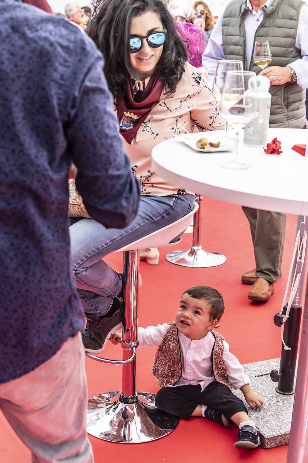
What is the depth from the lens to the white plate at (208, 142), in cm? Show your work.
Edges: (175, 137), (234, 141)
Actual size parallel to the image plane ≈ 16.9 cm
Size in pixels = √((234 − 175)² + (141 − 137)²) = 59 px
Focal length ≈ 1040 px
Depth = focal length × actual size ÷ size in pixels = 1040 × 16.9 ÷ 59 = 297.9 cm
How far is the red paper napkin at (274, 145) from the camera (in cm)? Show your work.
Edges: (264, 150), (282, 150)
Actual size parallel to the image plane ≈ 4.9 cm
Size in pixels = 282 − 264 = 18 px
Depth = focal length × actual size ÷ size in pixels = 1040 × 4.9 ÷ 18 = 283.1 cm
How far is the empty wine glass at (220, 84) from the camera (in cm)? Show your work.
Edges: (239, 60), (213, 97)
Actual size parallel to the image plane ≈ 11.9 cm
Size in pixels = √((239 − 213)² + (97 − 60)²) = 45 px
Depth = focal length × actual size ÷ size in pixels = 1040 × 11.9 ÷ 45 = 275.0 cm
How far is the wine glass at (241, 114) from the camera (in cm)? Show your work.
Edges: (238, 71), (238, 169)
Actual size parallel to the image plane ≈ 24.8 cm
Size in pixels = 169 − 71 = 98 px
Depth = focal length × actual size ÷ size in pixels = 1040 × 24.8 ÷ 98 = 263.2 cm
